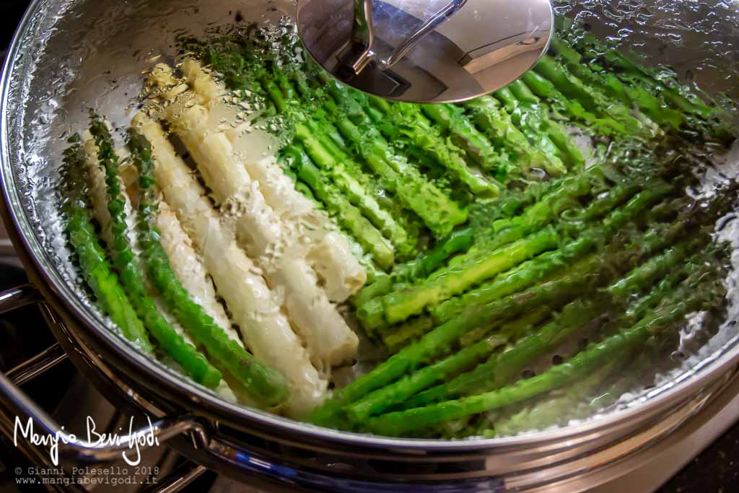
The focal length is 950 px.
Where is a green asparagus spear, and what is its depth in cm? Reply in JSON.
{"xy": [557, 371], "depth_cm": 39.2}
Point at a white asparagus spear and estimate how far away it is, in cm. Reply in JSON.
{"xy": [234, 275], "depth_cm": 41.3}
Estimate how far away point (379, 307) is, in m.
0.406
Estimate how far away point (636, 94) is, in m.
0.461
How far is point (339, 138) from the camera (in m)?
0.448
